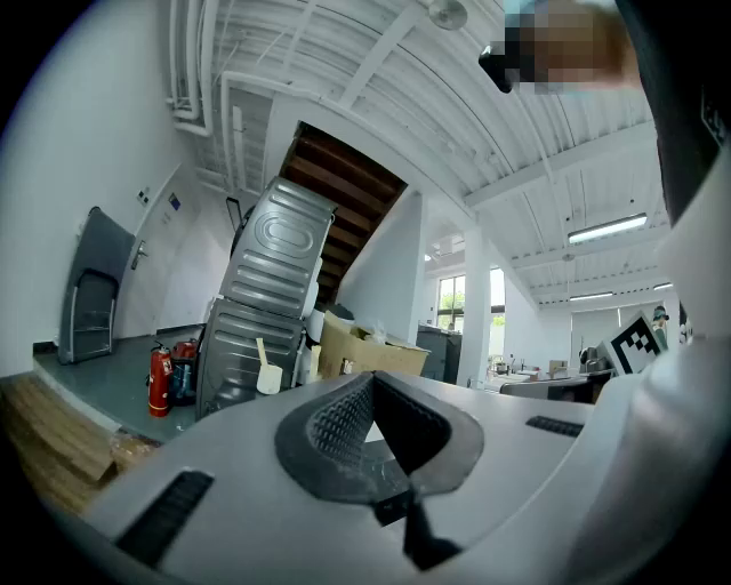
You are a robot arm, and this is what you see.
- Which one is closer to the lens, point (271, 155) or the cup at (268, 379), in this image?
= cup at (268, 379)
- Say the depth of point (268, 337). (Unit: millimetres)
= 838
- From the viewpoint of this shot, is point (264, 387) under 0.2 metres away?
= Nope.
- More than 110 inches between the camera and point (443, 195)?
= Nope.
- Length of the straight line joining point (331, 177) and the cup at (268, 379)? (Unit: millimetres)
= 1859
